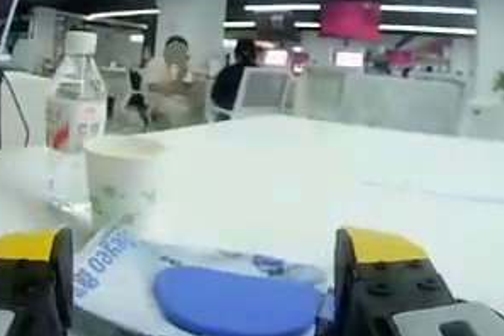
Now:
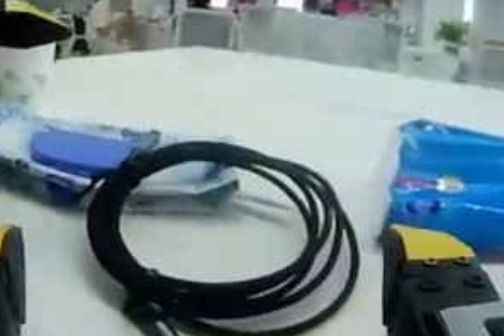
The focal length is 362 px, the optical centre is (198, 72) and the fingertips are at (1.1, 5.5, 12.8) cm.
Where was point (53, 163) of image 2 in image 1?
[198, 332]
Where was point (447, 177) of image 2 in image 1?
out of view
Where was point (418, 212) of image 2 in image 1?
out of view
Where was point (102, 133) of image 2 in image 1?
[232, 266]
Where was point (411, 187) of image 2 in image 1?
out of view
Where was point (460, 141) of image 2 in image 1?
out of view
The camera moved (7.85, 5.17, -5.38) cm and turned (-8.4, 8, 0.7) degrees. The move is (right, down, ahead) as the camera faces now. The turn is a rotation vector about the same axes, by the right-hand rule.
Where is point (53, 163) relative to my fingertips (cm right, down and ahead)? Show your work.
Same point in image 1: (198, 332)
Lens distortion: too large to triangulate
Depth by eye: about 22.5 cm
Right of the camera: about -9.8 cm
Down from the camera: about 6.1 cm
Offset = (right, down, depth) - fingertips = (-9.8, 6.1, 22.5) - (1.1, 5.5, 12.8) = (-10.9, 0.6, 9.7) cm
Would closing now pinch that exact spot? no
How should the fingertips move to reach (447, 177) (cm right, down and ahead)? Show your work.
Same point in image 1: out of view, so can't triangulate
Depth by eye: about 18.7 cm
Right of the camera: about 16.1 cm
Down from the camera: about 6.8 cm
Offset = (right, down, depth) - fingertips = (16.1, 6.8, 18.7) - (1.1, 5.5, 12.8) = (15.0, 1.3, 5.9) cm
Would closing now pinch that exact spot? no
